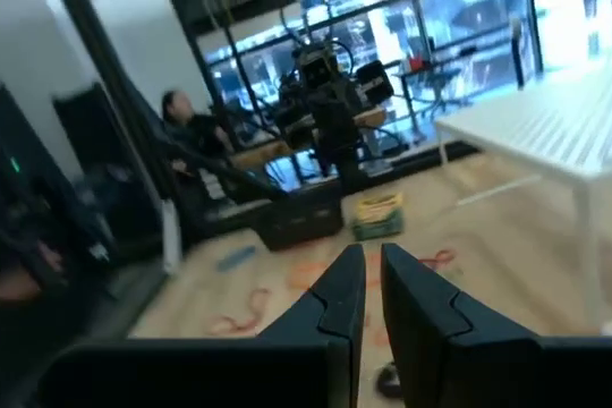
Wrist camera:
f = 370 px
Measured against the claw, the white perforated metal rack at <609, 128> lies right.
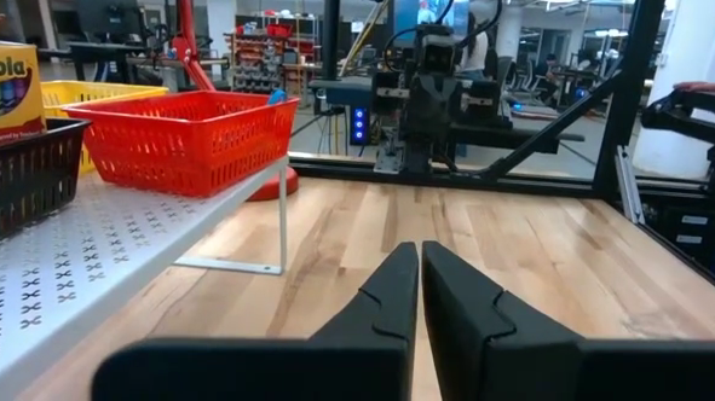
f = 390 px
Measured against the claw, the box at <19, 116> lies left.
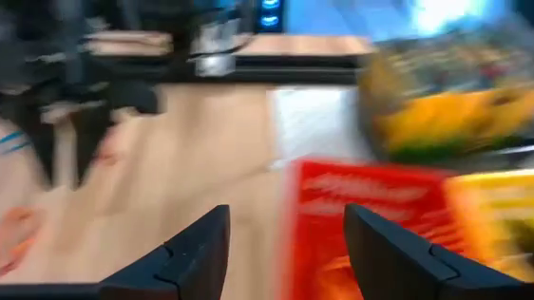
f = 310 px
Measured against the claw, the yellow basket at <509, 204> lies right.
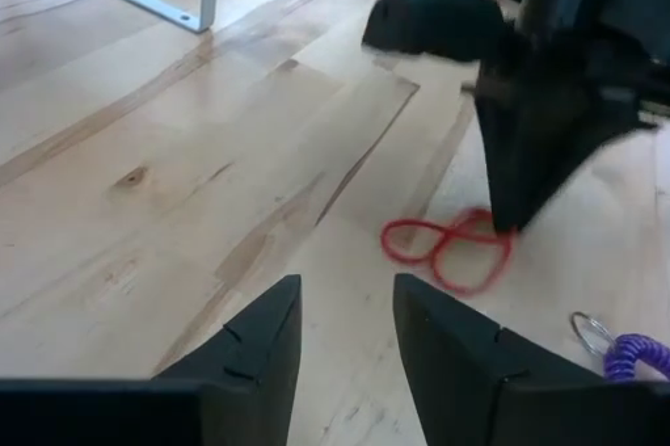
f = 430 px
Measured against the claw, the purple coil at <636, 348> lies right.
